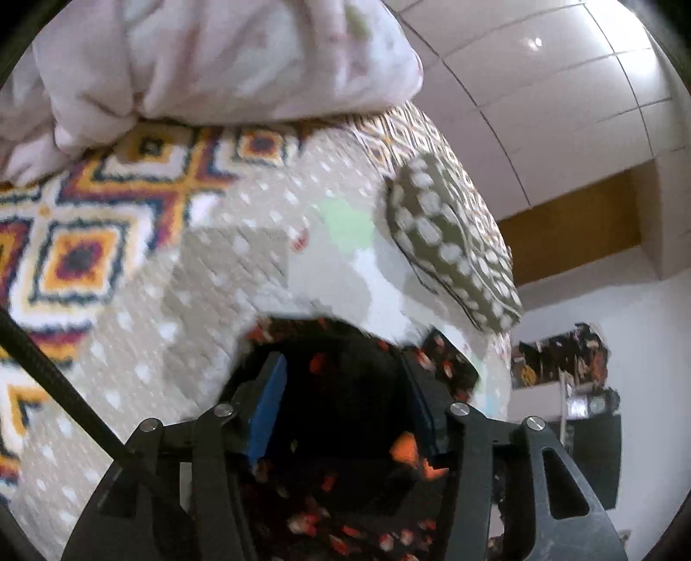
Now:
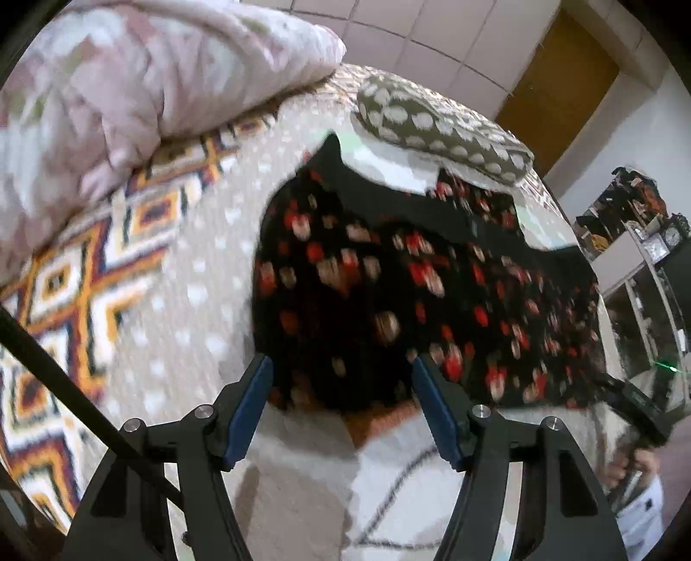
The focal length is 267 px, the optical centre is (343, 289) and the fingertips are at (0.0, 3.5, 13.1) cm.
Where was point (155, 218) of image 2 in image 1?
[75, 273]
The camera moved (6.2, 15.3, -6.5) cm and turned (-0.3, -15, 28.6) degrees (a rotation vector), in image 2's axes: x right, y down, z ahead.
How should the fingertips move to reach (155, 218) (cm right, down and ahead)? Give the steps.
In image 1: (75, 273)
Lens distortion: too large to triangulate
Depth by eye ≈ 23.2 cm
Right of the camera ≈ -20.7 cm
Down from the camera ≈ -7.8 cm
Offset = (right, down, depth) − fingertips = (-20.7, -7.8, 23.2) − (0.0, 3.5, 13.1) = (-20.7, -11.3, 10.1) cm
Between the fingers? no
